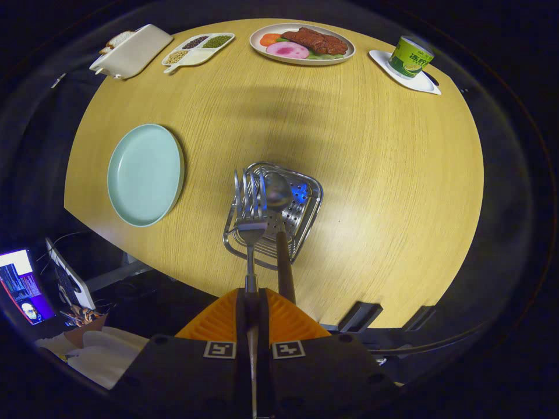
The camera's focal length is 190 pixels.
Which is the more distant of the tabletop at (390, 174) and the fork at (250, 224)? The tabletop is further away.
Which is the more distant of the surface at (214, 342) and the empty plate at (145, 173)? The empty plate at (145, 173) is further away.
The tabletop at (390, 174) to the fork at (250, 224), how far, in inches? Roughly 9.4 in.
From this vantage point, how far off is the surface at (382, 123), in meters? The surface at (382, 123) sits about 0.250 m away.
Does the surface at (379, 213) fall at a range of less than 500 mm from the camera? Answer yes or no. yes
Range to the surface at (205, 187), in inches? I'd estimate 11.3 in.
